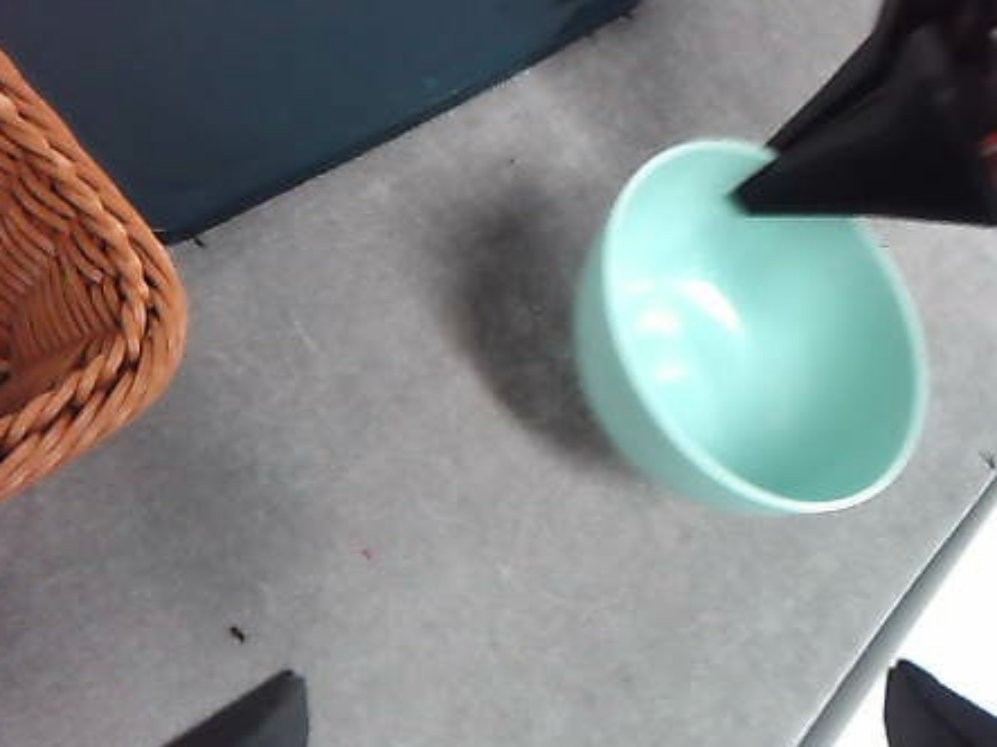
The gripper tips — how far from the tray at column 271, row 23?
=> Around 311 millimeters to the tray at column 271, row 23.
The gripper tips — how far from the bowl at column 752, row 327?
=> Around 264 millimeters to the bowl at column 752, row 327.
